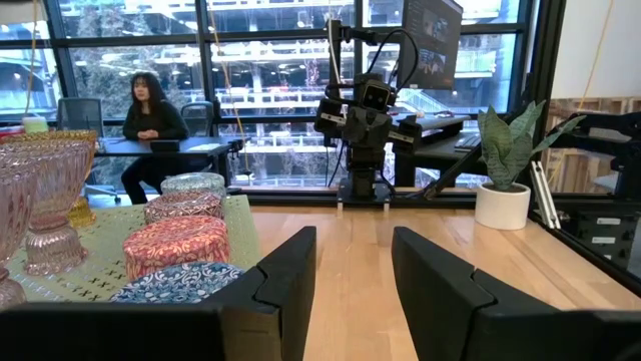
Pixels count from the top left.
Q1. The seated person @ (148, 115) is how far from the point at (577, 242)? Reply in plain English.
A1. Close to 287.8 centimeters.

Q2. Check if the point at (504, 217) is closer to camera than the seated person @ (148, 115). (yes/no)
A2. Yes

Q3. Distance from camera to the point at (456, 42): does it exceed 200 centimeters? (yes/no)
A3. No

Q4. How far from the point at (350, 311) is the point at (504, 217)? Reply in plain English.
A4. It comes to 41.5 centimeters.

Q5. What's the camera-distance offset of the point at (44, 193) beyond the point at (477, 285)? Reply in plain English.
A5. It's 16.3 centimeters farther away.

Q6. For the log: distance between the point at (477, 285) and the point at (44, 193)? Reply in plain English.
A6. 28.4 centimeters

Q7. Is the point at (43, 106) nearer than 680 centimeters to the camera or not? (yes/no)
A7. Yes

